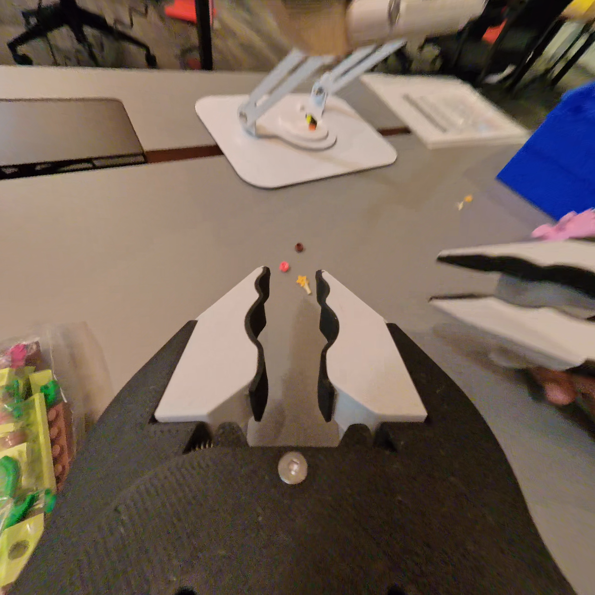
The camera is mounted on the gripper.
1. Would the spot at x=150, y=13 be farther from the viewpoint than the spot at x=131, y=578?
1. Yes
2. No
1.
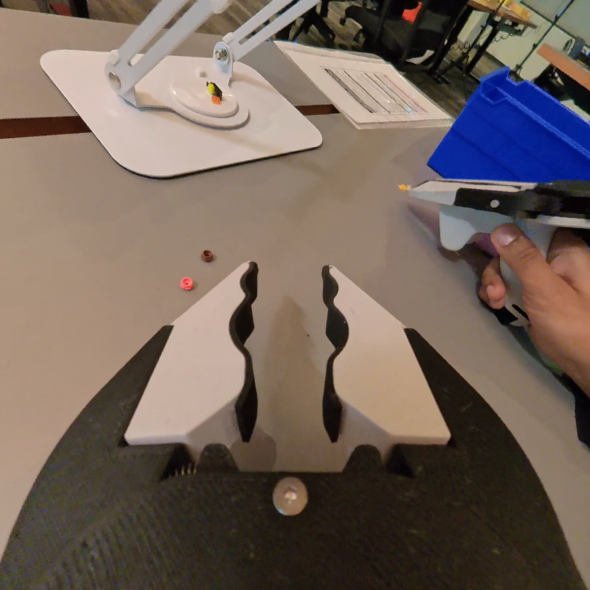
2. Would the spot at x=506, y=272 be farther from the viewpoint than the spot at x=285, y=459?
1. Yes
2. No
1.
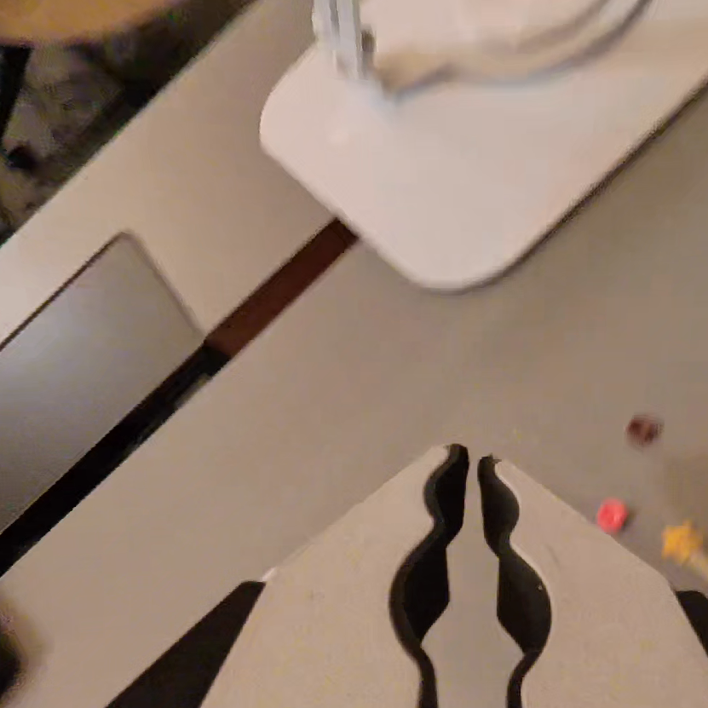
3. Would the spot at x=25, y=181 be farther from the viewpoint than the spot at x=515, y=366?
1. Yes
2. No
1.
